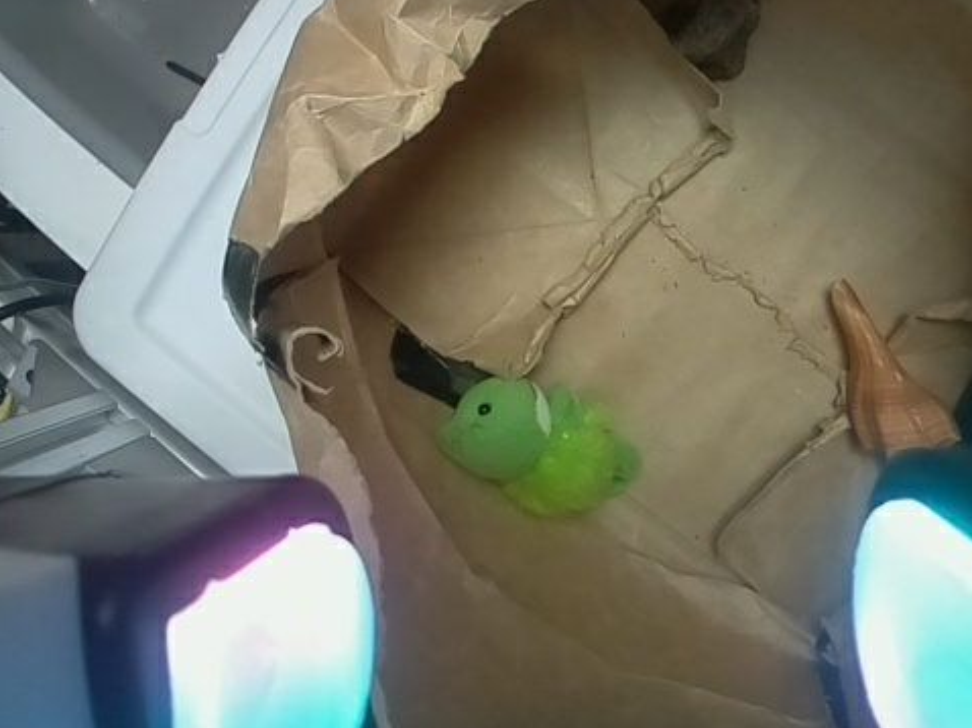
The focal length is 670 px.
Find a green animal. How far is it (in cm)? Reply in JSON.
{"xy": [554, 450], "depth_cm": 22.9}
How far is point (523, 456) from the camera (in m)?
0.226
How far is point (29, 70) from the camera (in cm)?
29.7
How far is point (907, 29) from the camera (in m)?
0.221
